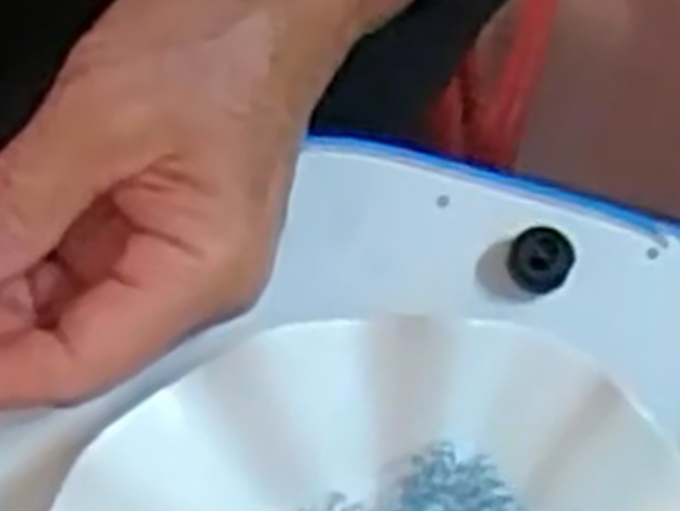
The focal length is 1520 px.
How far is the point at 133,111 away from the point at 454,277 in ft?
0.33

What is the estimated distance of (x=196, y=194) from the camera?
0.36 meters

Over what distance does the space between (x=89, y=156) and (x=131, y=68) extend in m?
0.02

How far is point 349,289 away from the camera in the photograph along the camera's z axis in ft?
1.35

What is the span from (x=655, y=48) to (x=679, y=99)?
0.147 feet

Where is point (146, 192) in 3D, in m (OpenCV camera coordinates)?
(-0.046, -0.015, 0.369)

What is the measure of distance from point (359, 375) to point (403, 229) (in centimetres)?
5.3

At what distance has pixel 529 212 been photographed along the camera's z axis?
412mm

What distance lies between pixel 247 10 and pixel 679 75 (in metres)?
0.84

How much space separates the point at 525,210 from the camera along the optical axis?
1.355ft

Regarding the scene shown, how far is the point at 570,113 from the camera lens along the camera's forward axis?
1177 millimetres

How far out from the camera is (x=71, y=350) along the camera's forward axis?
1.192 feet

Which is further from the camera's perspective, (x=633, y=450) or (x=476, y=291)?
(x=476, y=291)

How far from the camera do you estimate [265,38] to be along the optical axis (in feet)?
1.22

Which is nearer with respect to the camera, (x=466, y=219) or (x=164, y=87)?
(x=164, y=87)

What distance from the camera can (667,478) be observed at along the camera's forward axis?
1.219 ft

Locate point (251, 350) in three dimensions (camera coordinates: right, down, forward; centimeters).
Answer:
(-2.2, 2.4, 38.0)

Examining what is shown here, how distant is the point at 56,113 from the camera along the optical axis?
1.194 ft

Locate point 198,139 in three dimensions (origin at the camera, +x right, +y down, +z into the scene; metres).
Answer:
(-0.033, -0.027, 0.364)

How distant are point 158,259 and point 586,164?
840mm
